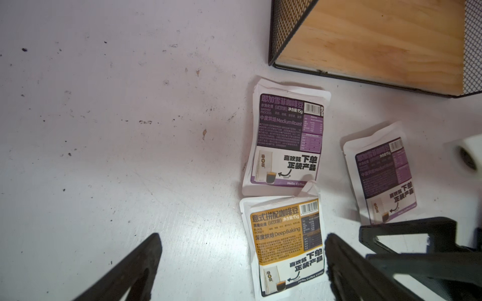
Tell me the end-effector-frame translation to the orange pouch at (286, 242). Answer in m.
The gripper should go 0.049 meters right, 0.080 meters down and 0.058 meters forward.

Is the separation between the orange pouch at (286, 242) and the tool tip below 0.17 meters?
yep

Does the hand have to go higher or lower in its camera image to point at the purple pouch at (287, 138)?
Up, in the image.

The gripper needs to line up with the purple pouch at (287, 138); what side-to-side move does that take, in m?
Should be 0.052 meters right.

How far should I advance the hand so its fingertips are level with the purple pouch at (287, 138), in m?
Roughly 0.111 meters ahead of the tips.

